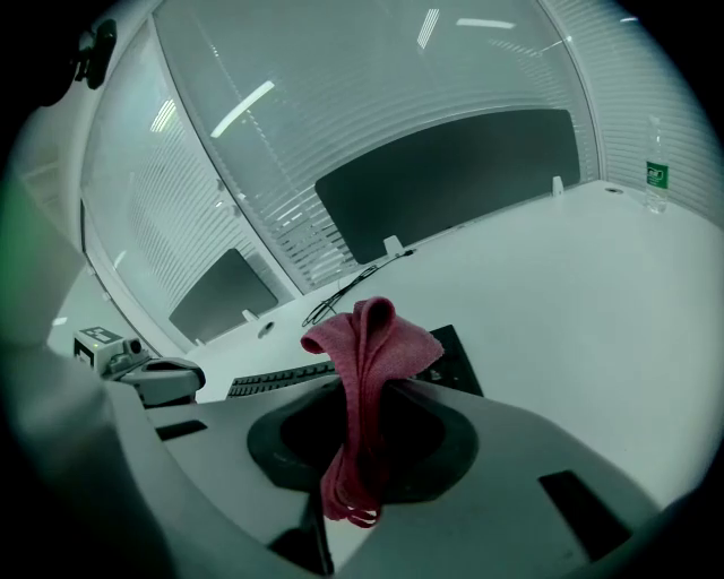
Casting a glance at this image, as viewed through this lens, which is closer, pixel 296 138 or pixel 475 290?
pixel 475 290

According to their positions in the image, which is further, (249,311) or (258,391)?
(249,311)

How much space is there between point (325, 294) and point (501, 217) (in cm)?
51.5

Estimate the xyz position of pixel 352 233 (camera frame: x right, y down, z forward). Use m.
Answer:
(-0.033, -0.142, 0.410)

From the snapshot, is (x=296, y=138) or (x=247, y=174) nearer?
(x=296, y=138)

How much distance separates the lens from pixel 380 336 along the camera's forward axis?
0.329 feet

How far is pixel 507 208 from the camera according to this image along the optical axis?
355 millimetres

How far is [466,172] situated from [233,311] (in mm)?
868

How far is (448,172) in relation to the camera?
0.32 m

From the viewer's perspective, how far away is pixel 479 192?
0.34 m

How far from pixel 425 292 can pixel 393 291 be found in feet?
0.23

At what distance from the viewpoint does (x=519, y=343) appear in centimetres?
13.9

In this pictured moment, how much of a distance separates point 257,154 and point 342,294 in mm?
445

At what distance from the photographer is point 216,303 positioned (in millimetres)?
546

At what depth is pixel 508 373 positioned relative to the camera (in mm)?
125

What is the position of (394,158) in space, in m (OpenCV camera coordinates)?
(0.062, -0.285, 0.313)

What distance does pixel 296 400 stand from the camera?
6.5cm
